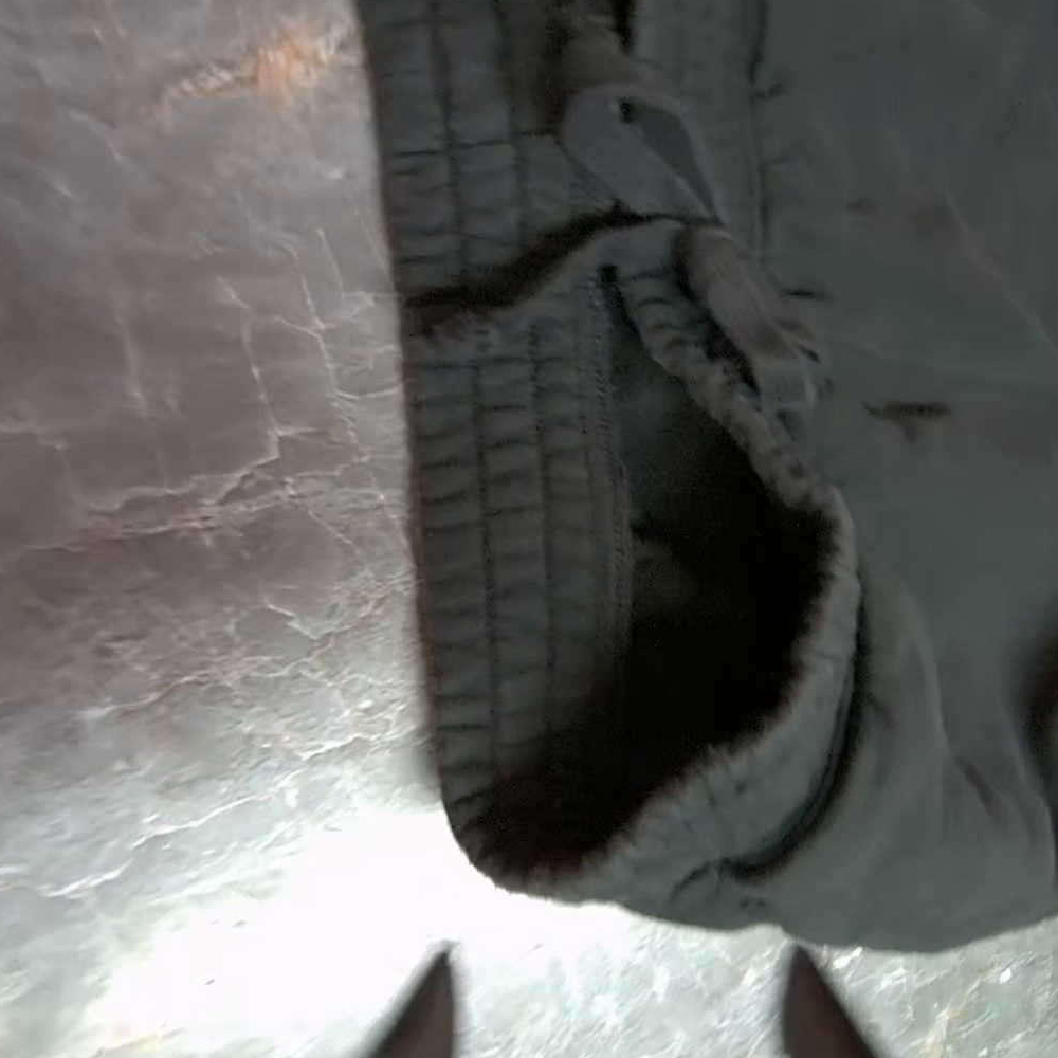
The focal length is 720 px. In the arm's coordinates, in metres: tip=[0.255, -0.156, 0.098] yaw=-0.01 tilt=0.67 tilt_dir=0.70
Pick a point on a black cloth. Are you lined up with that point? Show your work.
Black cloth: at (936, 567)
Going straight down, the gripper lands at: (419, 791)
Gap right in the image ≈ 0.161 m
Gap up in the image ≈ 0.049 m
Image right, in the arm's axes = (cos(yaw), sin(yaw)) = (cos(-0.01), sin(-0.01)) = (1.000, -0.010)
Image up, in the arm's axes = (-sin(yaw), cos(yaw)) = (0.010, 1.000)
Move = gap right × image right + gap up × image up = 0.161 × (1.000, -0.010) + 0.049 × (0.010, 1.000) = (0.161, 0.047) m
Target = tip + move = (0.255, -0.156) + (0.161, 0.047) = (0.416, -0.109) m
Length of the move = √(0.161² + 0.047²) = 0.168 m
Lined up (within 0.02 m)? 0.168 ≥ 0.02, so no
